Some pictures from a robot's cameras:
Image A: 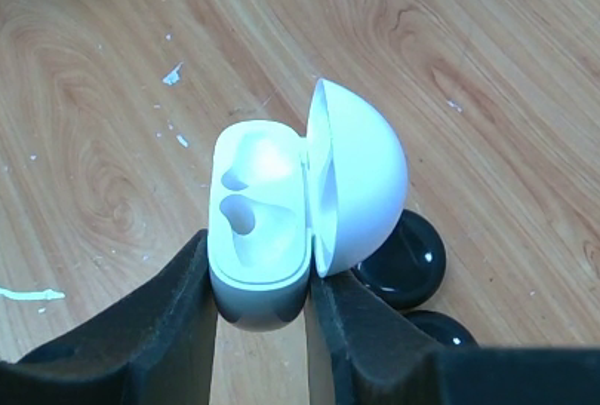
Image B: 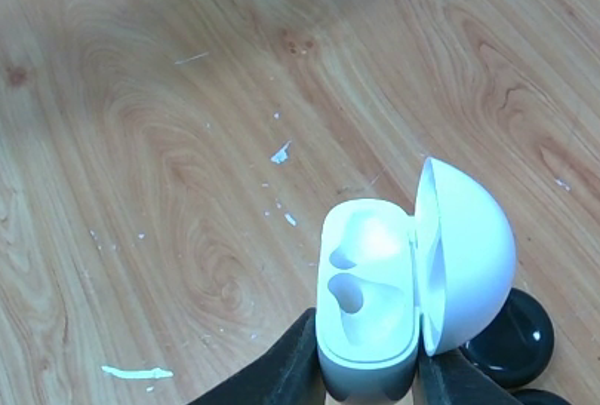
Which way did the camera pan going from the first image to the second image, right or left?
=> left
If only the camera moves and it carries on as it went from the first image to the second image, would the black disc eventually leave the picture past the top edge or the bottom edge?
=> the bottom edge
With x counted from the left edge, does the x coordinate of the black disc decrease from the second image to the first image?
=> yes
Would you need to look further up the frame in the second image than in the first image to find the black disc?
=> no
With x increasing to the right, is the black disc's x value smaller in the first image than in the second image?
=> yes
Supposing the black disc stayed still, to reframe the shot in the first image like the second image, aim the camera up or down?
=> up
